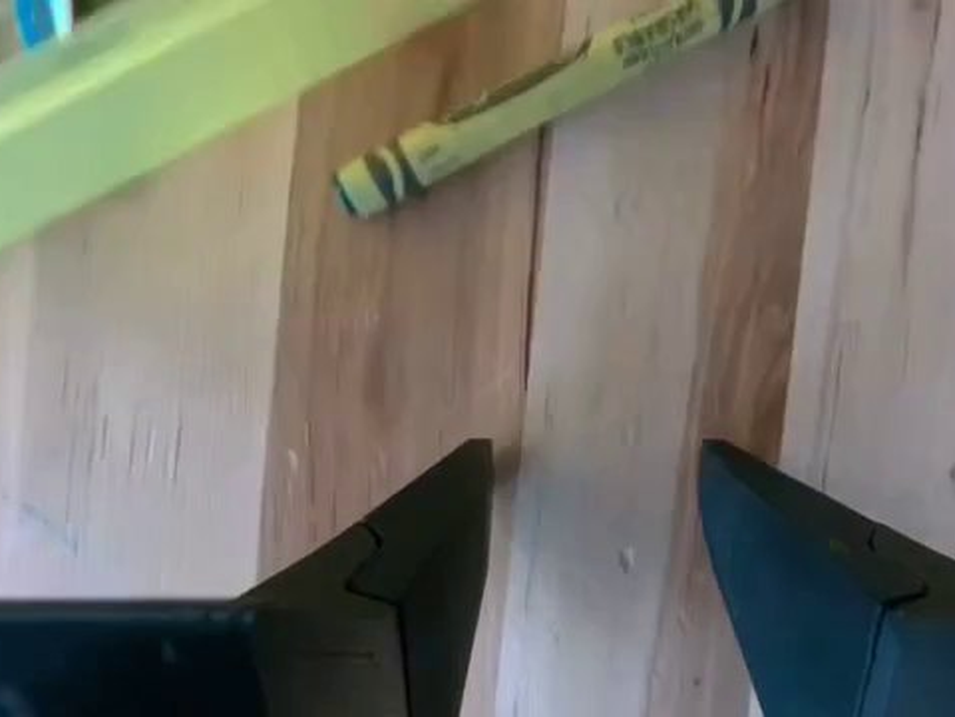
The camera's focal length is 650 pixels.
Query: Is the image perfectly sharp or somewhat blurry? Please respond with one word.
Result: Blurry
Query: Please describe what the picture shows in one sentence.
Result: The picture shows a yellow-wrapped crayon lying on a wooden surface beside a yellow-green object, with the dark jaws of a gripper in the foreground.
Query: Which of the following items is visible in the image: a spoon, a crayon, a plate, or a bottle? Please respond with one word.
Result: Crayon
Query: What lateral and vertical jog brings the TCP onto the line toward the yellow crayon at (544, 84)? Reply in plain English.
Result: 1.1 cm to the left and 6.2 cm up to line up with the yellow crayon at (544, 84).
